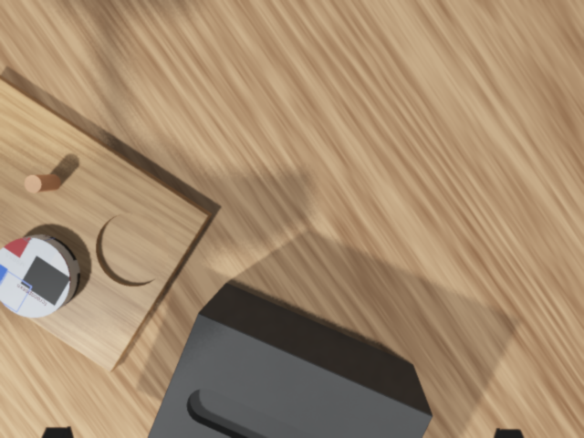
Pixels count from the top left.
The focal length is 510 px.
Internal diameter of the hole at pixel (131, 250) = 0.046 m
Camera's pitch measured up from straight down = 8 degrees
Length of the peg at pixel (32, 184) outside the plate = 0.021 m
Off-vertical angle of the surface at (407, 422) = 90 degrees
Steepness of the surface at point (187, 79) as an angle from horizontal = 0 degrees
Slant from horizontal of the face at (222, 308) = 90 degrees
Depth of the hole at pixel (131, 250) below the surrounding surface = 0.004 m
